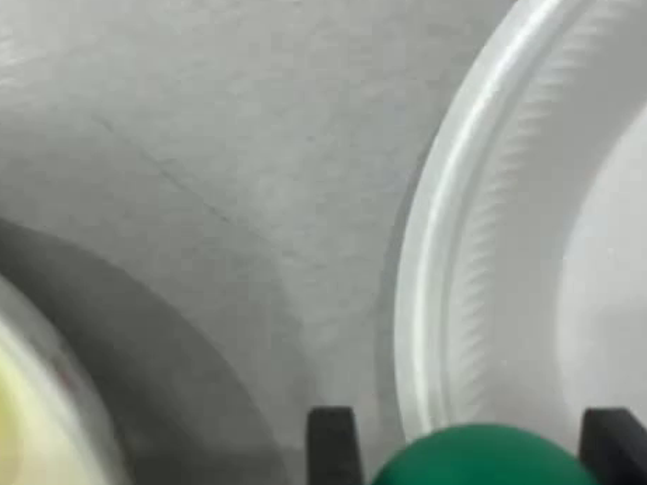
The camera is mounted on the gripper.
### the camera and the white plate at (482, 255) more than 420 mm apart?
no

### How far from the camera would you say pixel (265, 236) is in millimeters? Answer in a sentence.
It's 251 mm away.

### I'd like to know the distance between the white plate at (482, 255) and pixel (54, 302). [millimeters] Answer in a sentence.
It comes to 108 mm.

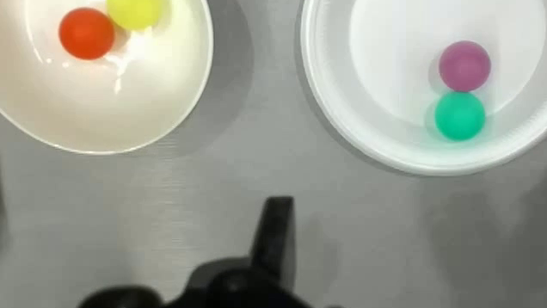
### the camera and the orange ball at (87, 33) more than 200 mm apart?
yes

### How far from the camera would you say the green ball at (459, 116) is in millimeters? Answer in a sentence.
It's 475 mm away.

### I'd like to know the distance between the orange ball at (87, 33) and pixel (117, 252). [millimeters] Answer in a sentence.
It comes to 212 mm.

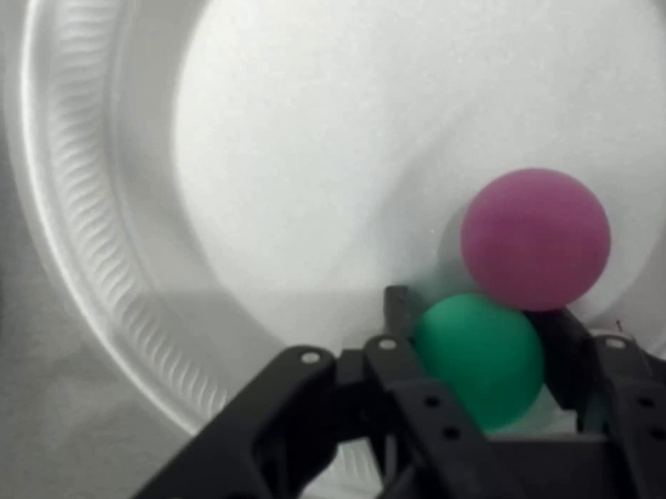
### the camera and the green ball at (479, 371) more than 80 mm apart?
yes

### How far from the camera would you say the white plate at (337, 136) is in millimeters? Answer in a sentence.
It's 163 mm away.

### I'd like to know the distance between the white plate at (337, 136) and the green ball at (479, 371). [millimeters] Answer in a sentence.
It comes to 82 mm.

